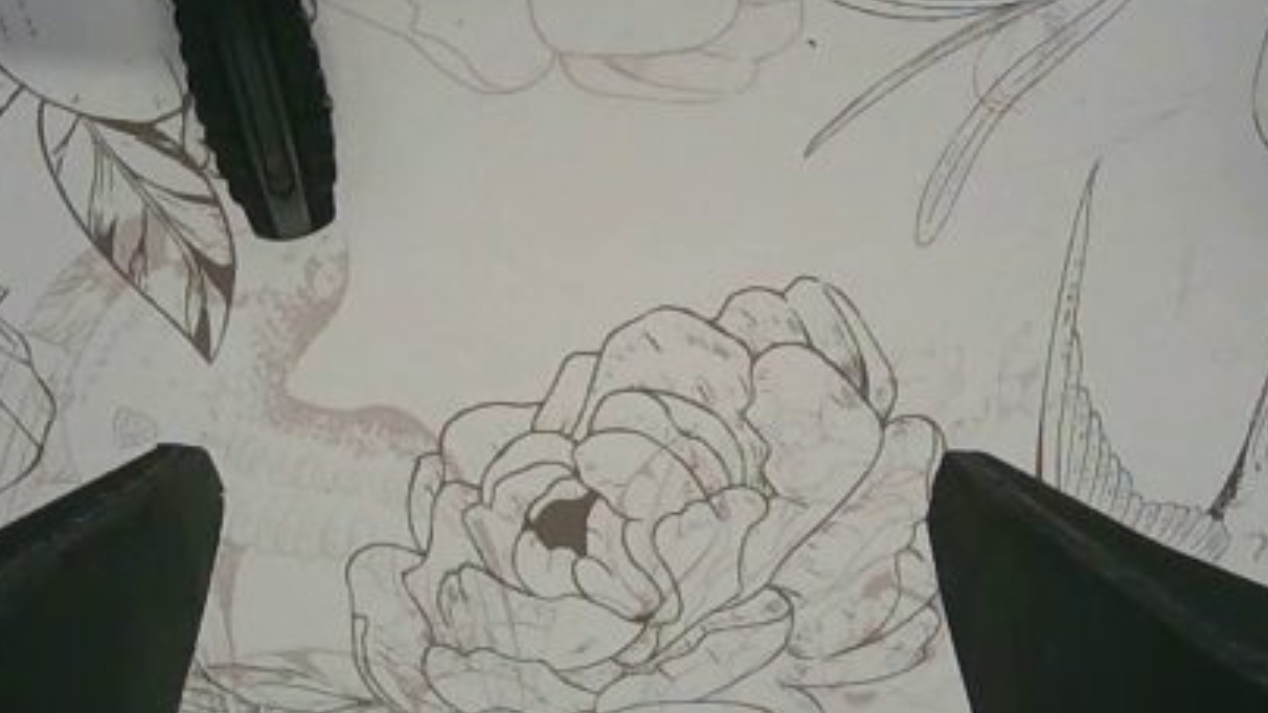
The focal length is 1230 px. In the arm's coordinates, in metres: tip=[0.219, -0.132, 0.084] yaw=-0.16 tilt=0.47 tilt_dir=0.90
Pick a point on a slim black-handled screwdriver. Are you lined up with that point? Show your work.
Slim black-handled screwdriver: pixel (246, 29)
Where the gripper would land: (441, 228)
Error right in the picture ≈ -0.029 m
Error up in the picture ≈ 0.041 m
Picture right, in the arm's axes = (cos(yaw), sin(yaw)) = (cos(-0.16), sin(-0.16)) = (0.987, -0.159)
Picture up, in the arm's axes = (-sin(yaw), cos(yaw)) = (0.159, 0.987)
Move = error right · picture right + error up · picture up = -0.029 · (0.987, -0.159) + 0.041 · (0.159, 0.987) = (-0.022, 0.045) m
Target = tip + move = (0.219, -0.132) + (-0.022, 0.045) = (0.197, -0.087) m
Distance to move = √((-0.022)² + 0.045²) = 0.050 m
Lined up (within 0.02 m)? 0.050 ≥ 0.02, so no
